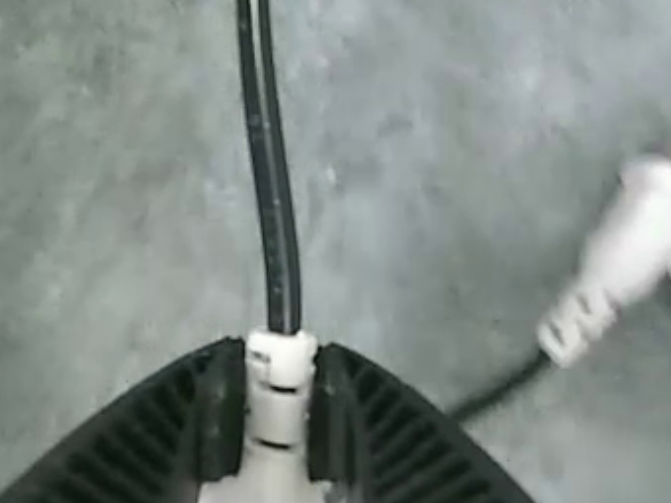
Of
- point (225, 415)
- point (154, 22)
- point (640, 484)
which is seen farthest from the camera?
point (640, 484)

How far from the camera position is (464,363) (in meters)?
0.183

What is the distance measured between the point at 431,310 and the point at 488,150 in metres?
0.034

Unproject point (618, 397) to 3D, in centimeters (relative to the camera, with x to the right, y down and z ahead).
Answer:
(5.8, 3.0, 18.7)

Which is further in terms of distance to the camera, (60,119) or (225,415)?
(60,119)

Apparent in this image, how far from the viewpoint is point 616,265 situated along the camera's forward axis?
0.170m

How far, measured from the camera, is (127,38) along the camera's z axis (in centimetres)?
16.2

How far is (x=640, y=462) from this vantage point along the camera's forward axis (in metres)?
0.191

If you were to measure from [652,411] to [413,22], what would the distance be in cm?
9.4

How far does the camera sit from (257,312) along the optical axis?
17.8 cm

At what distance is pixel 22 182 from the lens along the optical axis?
168 millimetres

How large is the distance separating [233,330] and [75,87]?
0.183 ft

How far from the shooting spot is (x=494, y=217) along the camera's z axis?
0.574ft

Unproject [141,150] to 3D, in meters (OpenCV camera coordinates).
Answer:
(-0.037, -0.019, 0.167)

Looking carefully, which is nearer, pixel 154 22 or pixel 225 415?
pixel 225 415

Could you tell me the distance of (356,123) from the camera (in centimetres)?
16.8

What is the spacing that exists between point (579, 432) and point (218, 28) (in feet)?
0.359

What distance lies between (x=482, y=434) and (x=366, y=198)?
0.056 m

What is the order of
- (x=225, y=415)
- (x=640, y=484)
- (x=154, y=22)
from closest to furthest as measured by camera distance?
(x=225, y=415) < (x=154, y=22) < (x=640, y=484)

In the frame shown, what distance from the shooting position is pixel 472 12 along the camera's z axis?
0.538ft

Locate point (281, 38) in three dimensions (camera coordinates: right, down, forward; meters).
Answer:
(-0.010, -0.039, 0.163)

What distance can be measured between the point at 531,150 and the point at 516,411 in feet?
0.177
